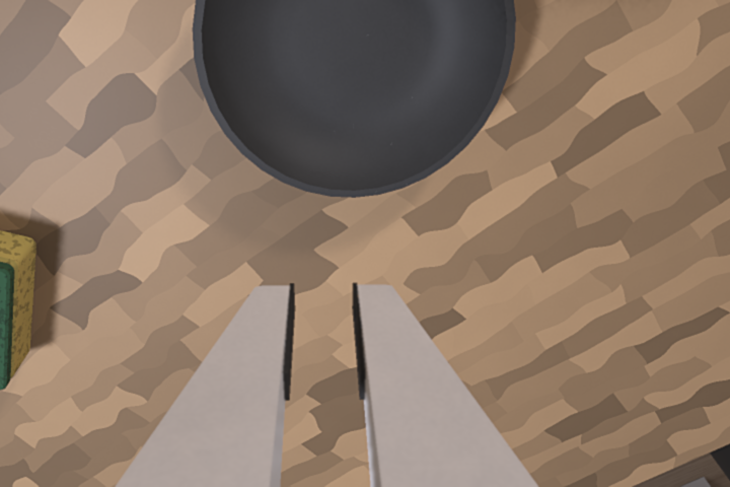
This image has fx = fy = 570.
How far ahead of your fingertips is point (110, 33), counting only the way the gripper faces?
5.1 inches
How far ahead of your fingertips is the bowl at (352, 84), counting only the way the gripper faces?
5.0 inches
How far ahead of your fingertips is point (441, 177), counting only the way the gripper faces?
5.1 inches
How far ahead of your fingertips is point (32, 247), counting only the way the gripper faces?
4.9 inches
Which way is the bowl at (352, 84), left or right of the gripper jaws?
Right
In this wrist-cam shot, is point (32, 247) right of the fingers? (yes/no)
No
